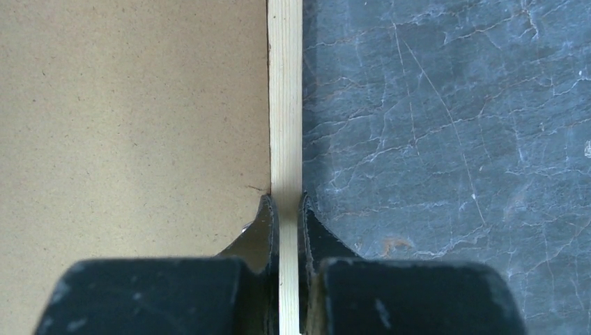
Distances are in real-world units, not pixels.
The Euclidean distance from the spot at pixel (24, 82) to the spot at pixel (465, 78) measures 0.221 m.
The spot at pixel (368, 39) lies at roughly 0.150 m from the camera.
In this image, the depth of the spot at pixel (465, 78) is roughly 0.158 m.
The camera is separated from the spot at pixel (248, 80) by 0.151 m.
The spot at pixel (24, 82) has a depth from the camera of 0.143 m.
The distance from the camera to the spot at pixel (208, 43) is 0.146 m.
